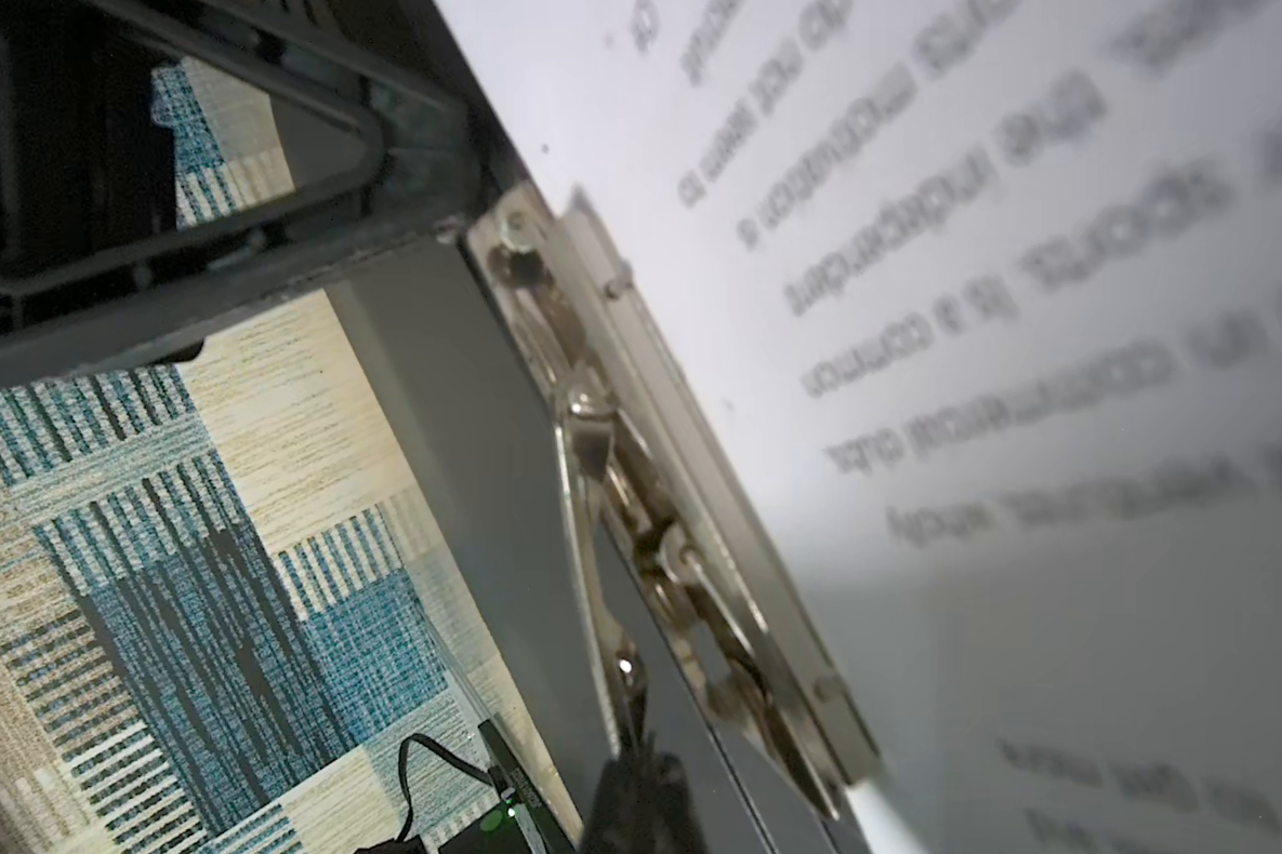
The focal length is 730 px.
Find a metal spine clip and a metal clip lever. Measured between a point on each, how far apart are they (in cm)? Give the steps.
Metal spine clip: at (648, 485), depth ≈ 10.7 cm
Metal clip lever: at (583, 409), depth ≈ 10.3 cm
Difference across the image ≈ 1.4 cm
Depth difference = 10.7 - 10.3 = 0.4 cm
Distance = √(difference across the image² + depth difference²) = √(1.4² + 0.4²) = 1.5 cm
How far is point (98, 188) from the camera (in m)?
0.12
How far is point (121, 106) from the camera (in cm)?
11.7
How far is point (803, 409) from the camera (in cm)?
7.3
